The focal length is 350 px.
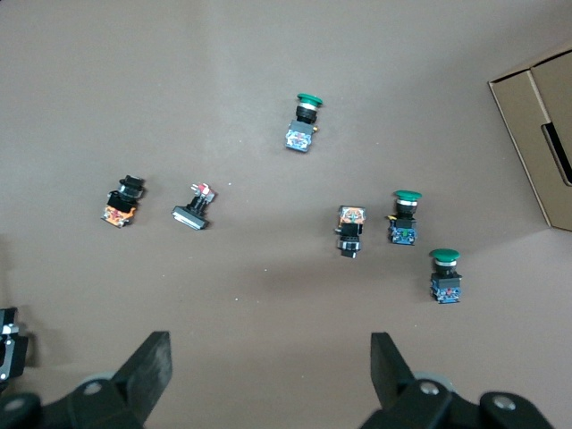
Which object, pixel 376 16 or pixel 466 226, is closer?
pixel 376 16

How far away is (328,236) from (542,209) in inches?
12.89

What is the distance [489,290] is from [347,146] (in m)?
0.321

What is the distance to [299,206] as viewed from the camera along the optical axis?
52.9cm

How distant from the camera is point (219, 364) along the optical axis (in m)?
0.567

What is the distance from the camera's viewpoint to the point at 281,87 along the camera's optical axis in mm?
506

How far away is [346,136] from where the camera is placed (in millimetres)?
514

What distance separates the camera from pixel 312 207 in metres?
0.529

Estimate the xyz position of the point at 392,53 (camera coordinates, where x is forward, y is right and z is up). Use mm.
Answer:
(498, 151, 236)

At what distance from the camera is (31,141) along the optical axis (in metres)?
0.523

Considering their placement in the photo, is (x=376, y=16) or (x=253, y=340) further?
(x=253, y=340)

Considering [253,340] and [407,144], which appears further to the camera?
[253,340]

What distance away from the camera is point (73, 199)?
1.752 feet

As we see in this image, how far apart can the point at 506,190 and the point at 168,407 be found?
0.647 meters

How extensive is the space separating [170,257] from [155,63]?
11.52 inches

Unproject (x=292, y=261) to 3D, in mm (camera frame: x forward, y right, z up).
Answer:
(541, 7, -71)

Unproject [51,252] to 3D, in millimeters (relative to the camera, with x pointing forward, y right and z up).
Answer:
(546, -378, -58)

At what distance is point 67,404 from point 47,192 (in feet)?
1.763

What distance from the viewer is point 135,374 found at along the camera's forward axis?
121mm

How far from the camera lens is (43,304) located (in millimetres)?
559

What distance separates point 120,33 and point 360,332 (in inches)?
23.00
